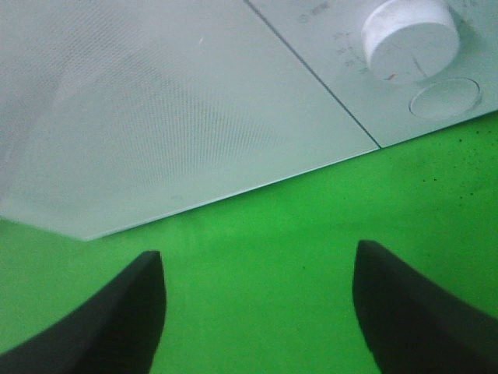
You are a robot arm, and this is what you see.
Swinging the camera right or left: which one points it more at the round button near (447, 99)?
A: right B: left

A

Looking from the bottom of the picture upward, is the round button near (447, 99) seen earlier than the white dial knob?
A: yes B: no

A

